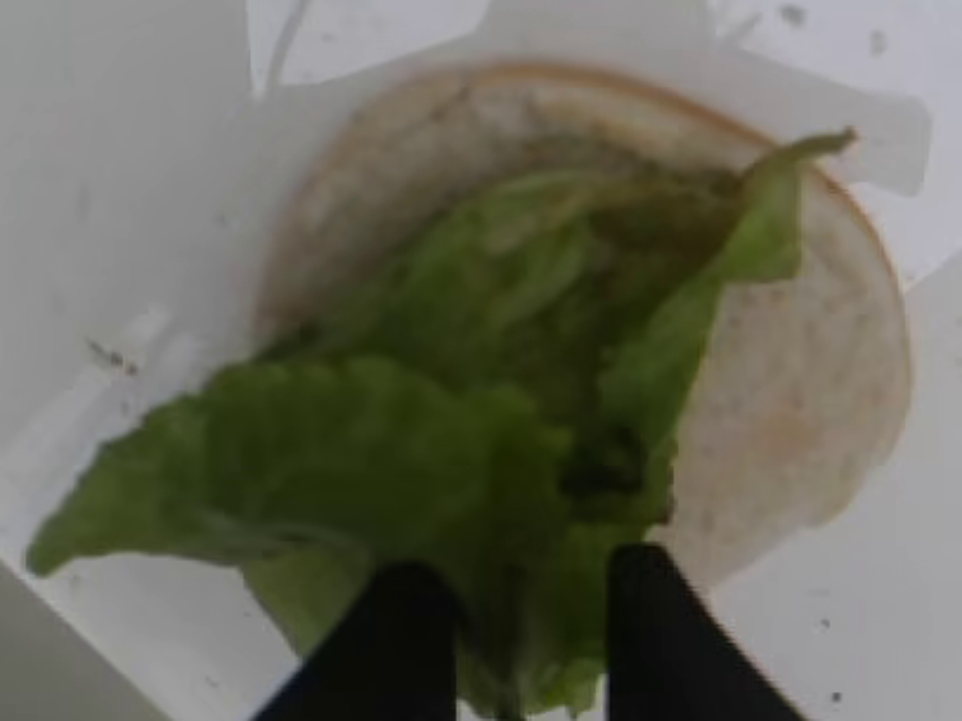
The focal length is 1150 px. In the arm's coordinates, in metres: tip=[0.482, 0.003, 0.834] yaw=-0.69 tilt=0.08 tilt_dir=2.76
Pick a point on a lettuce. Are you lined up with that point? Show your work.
Lettuce: pixel (459, 426)
Going straight down, the gripper lands at: (559, 388)
Offset right in the image ~ -0.008 m
Offset up in the image ~ 0.023 m (measured in the arm's xy plane; from this camera angle, the point appears below the landing spot)
Image right, in the arm's axes = (cos(yaw), sin(yaw)) = (cos(-0.69), sin(-0.69)) = (0.771, -0.637)
Image up, in the arm's axes = (-sin(yaw), cos(yaw)) = (0.637, 0.771)
Move = offset right * image right + offset up * image up = -0.008 * (0.771, -0.637) + 0.023 * (0.637, 0.771) = (0.008, 0.023) m
Goal = tip + move = (0.482, 0.003) + (0.008, 0.023) = (0.490, 0.026) m
Length of the move = sqrt(0.008**2 + 0.023**2) = 0.024 m
Lined up (within 0.02 m)? 0.024 >= 0.02, so no
